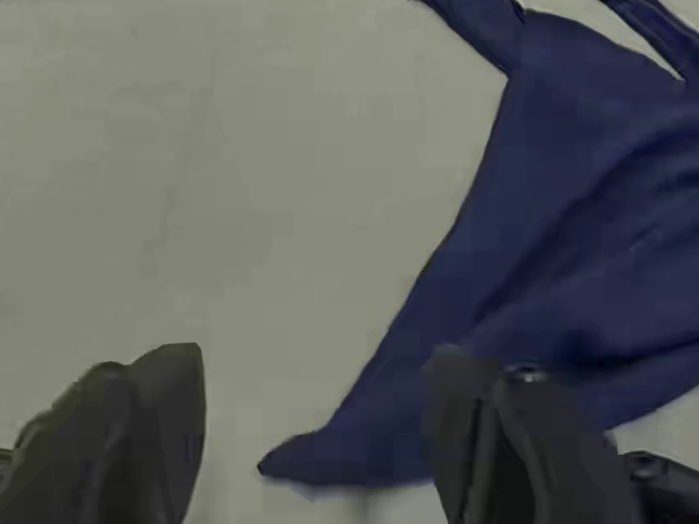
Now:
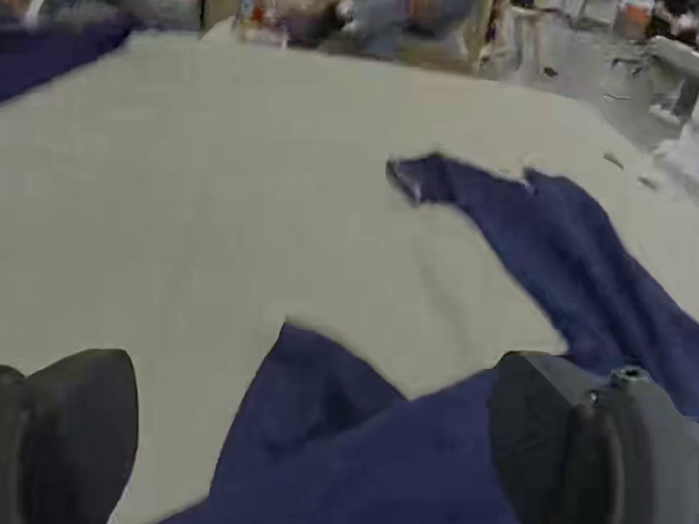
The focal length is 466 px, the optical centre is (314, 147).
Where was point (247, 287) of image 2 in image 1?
[301, 118]
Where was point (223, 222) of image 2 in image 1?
[269, 56]
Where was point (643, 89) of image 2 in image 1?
out of view
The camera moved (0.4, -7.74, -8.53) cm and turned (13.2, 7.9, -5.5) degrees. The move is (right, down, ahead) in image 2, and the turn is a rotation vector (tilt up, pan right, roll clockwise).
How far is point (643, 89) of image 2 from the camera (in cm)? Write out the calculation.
Same point in image 1: out of view, so can't triangulate
Depth: about 359.4 cm
